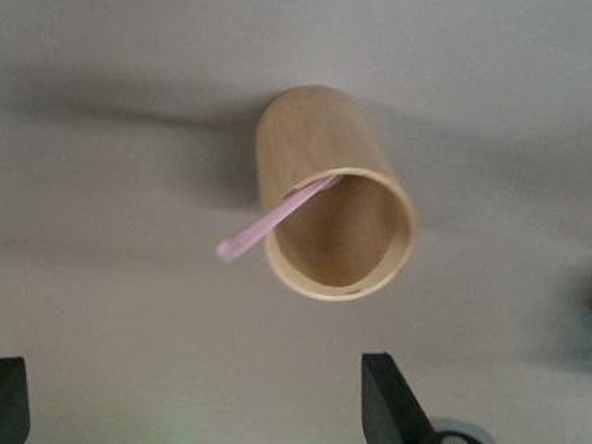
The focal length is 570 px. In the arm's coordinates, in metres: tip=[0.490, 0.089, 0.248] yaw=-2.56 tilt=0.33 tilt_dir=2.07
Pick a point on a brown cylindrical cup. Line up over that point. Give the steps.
Brown cylindrical cup: pixel (343, 245)
Spot straight below the gripper: (224, 87)
Gap right in the picture ≈ 0.070 m
Gap up in the picture ≈ -0.064 m
Picture right, in the arm's axes = (cos(yaw), sin(yaw)) = (cos(-2.56), sin(-2.56)) = (-0.836, -0.549)
Picture up, in the arm's axes = (-sin(yaw), cos(yaw)) = (0.549, -0.836)
Move = gap right × picture right + gap up × picture up = 0.070 × (-0.836, -0.549) + (-0.064) × (0.549, -0.836) = (-0.094, 0.015) m
Target = tip + move = (0.490, 0.089) + (-0.094, 0.015) = (0.396, 0.104) m
Distance to move = √((-0.094)² + 0.015²) = 0.095 m
Lined up before moving (within 0.02 m)? 0.095 ≥ 0.02, so no
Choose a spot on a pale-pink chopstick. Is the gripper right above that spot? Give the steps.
Pale-pink chopstick: pixel (236, 245)
Spot straight below the gripper: (224, 87)
Gap right in the picture ≈ 0.010 m
Gap up in the picture ≈ -0.001 m
Picture right, in the arm's axes = (cos(yaw), sin(yaw)) = (cos(-2.56), sin(-2.56)) = (-0.836, -0.549)
Picture up, in the arm's axes = (-sin(yaw), cos(yaw)) = (0.549, -0.836)
Move = gap right × picture right + gap up × picture up = 0.010 × (-0.836, -0.549) + (-0.001) × (0.549, -0.836) = (-0.009, -0.005) m
Target = tip + move = (0.490, 0.089) + (-0.009, -0.005) = (0.481, 0.084) m
Distance to move = √((-0.009)² + (-0.005)²) = 0.010 m
Lined up (within 0.02 m)? 0.010 < 0.02, so yes
